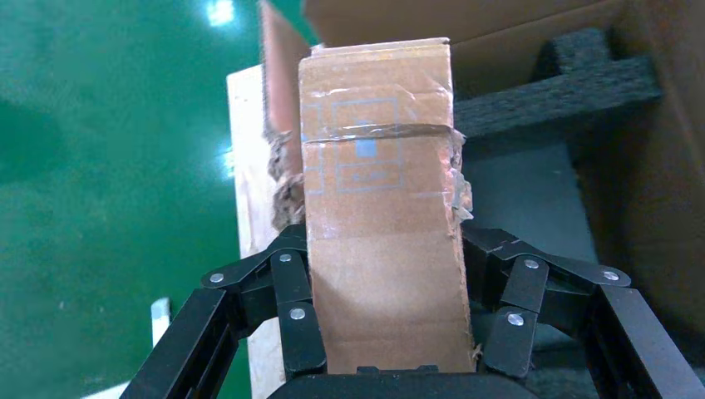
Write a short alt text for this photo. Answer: A black robotic gripper with a worn cardboard box between its fingers, beside a larger open box above a green floor.
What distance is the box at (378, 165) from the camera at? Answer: 4.8 inches.
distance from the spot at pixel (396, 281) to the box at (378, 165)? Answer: 1.5 inches.
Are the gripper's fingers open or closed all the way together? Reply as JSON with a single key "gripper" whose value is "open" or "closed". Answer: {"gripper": "open"}
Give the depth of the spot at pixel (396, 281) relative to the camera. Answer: 4.7 inches.
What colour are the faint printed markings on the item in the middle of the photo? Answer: Light blue
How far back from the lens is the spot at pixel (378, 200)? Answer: 4.8 inches.
